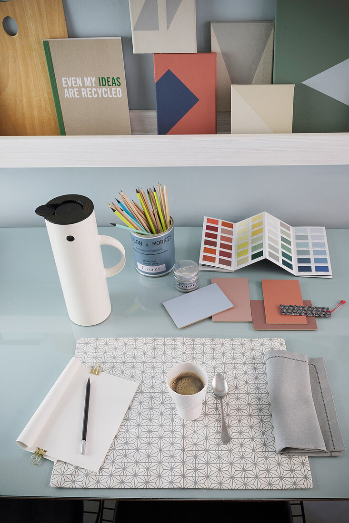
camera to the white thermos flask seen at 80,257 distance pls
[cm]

106.4 centimetres

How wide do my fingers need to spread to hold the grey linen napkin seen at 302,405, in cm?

11.8 centimetres

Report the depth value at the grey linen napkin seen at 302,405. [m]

0.974 metres

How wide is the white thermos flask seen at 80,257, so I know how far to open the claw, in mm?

141 millimetres

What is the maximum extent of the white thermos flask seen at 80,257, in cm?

27.7 centimetres

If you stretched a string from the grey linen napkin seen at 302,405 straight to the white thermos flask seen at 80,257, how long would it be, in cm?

52.2 centimetres

